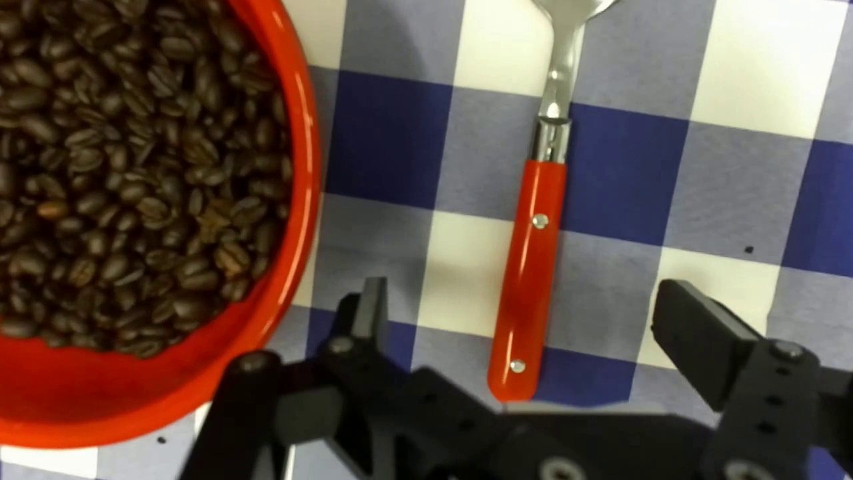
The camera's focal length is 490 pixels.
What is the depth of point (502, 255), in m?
0.175
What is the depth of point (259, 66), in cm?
14.6
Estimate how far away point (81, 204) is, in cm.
16.8
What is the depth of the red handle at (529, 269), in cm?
16.9
